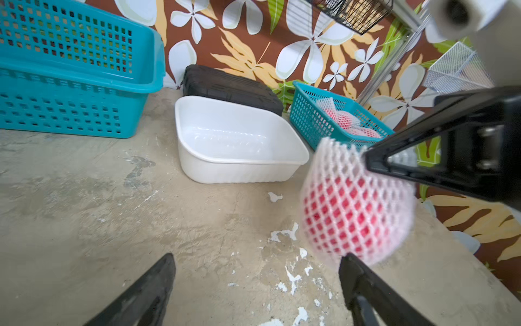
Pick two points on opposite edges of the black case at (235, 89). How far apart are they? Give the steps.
Actual size ≈ 24.0 cm
Edges: (183, 78), (277, 98)
Apparent size = √((277 - 183)² + (98 - 78)²) = 96 px
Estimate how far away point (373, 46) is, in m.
0.65
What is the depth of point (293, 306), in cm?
22.2
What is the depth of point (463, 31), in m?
0.12
